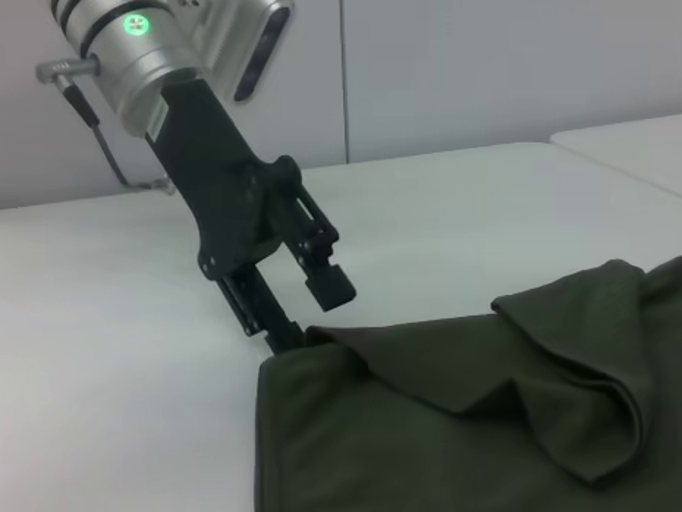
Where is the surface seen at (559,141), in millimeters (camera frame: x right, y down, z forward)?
(212, -111, 869)

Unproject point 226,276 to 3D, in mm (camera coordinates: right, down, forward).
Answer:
(-61, 11, 475)

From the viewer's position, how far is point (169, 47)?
481 millimetres

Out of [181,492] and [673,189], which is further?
[673,189]

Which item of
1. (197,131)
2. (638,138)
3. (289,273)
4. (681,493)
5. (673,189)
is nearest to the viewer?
(681,493)

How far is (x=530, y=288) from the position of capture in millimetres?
544

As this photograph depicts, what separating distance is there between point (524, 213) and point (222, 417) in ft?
1.10

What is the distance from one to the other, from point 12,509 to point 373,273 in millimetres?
281

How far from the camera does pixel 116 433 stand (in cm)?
41.2

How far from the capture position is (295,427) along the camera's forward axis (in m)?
0.41

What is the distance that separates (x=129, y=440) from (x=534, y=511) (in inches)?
7.14

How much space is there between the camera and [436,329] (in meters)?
0.48

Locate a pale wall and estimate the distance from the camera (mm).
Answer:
(514, 19), 857 mm

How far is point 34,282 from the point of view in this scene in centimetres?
58.9

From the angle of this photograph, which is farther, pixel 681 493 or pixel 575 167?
pixel 575 167

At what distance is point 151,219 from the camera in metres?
0.70

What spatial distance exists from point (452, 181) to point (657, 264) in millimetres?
232

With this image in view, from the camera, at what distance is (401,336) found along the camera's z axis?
1.538 ft
